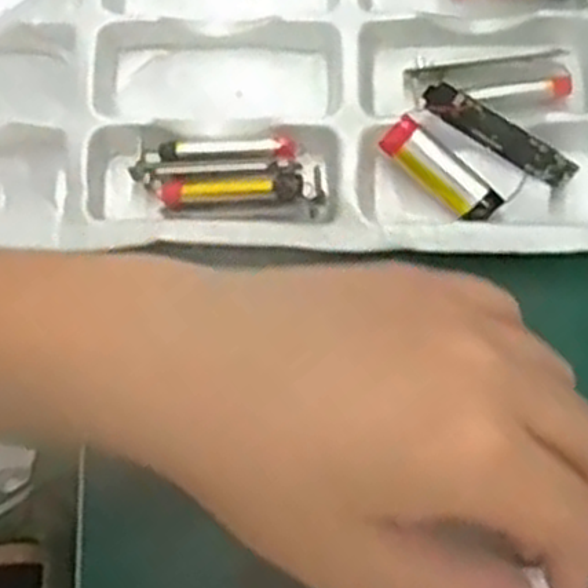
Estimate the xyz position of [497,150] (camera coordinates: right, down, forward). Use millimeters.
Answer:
(85, -59, 420)

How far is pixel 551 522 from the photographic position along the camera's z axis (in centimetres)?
28.9

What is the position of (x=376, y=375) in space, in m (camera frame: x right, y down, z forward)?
(0.021, 0.020, 0.268)

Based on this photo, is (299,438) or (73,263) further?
(73,263)

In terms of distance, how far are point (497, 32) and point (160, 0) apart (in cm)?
15.1

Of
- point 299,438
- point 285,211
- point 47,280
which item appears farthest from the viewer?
point 285,211

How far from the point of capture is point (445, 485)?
0.886 feet

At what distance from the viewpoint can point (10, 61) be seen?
1.477 ft

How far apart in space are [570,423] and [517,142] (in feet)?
0.51

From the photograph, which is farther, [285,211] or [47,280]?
[285,211]

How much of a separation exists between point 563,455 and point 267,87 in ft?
0.72

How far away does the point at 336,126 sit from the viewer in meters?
0.42

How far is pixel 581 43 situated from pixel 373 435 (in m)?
0.24

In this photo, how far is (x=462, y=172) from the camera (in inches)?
16.16

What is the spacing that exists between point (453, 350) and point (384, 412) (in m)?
0.04

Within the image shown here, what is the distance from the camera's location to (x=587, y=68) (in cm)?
42.6

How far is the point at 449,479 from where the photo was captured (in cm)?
27.0

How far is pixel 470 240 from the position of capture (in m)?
0.40

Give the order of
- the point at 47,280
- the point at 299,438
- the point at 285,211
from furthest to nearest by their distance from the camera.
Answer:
the point at 285,211
the point at 47,280
the point at 299,438

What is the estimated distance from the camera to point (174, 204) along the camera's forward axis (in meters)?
0.41

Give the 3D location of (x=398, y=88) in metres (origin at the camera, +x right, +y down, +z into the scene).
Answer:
(0.045, -0.089, 0.436)

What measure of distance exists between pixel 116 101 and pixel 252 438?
9.24 inches
